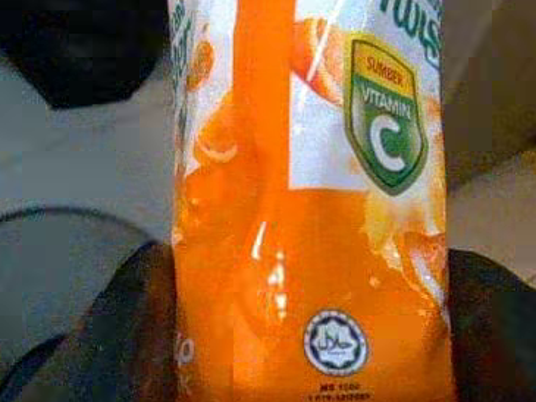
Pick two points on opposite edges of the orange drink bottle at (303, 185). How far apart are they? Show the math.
Real size: about 4.1 cm
Edge pixels: (175, 187), (444, 184)
Apparent size = sqrt((444 - 175)^2 + (187 - 184)^2) = 269 px
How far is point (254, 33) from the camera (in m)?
0.087
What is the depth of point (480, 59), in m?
0.624
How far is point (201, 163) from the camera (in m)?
0.087
